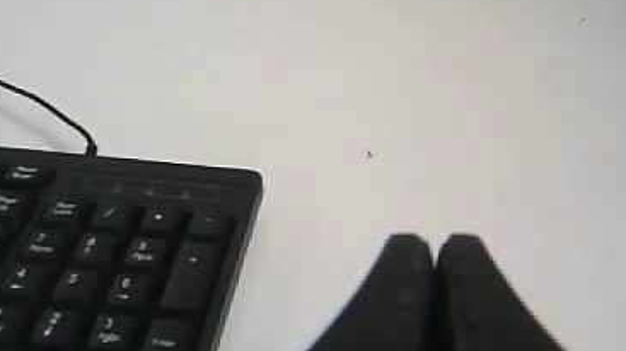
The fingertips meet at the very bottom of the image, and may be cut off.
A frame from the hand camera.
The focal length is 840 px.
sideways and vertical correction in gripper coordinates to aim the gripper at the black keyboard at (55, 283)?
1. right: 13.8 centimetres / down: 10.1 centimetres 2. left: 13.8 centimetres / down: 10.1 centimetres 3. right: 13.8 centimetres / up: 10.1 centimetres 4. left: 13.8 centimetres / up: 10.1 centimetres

2

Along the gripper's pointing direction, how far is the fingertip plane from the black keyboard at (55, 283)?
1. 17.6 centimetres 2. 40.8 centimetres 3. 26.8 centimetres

1

